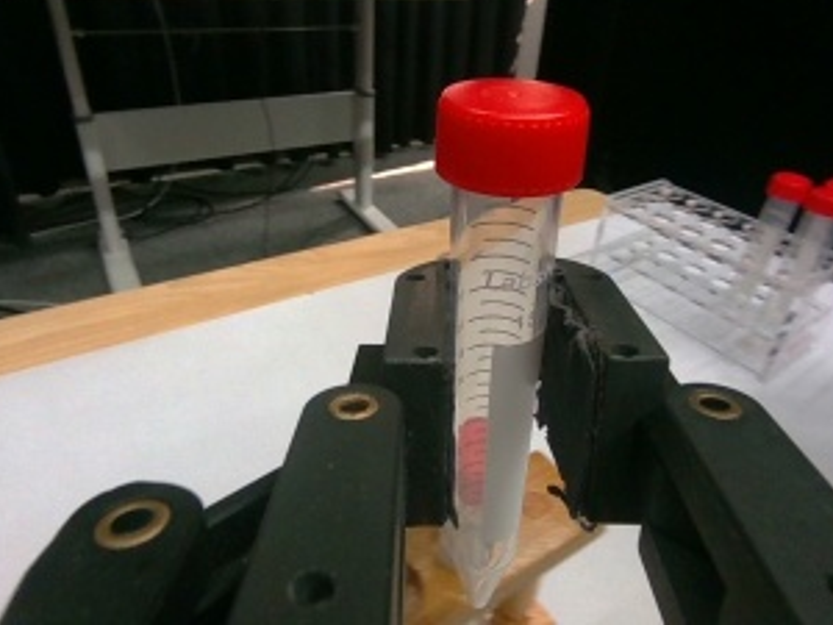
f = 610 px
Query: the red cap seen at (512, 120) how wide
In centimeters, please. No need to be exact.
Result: About 2 centimeters.
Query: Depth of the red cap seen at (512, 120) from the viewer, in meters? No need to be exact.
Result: About 0.07 meters.
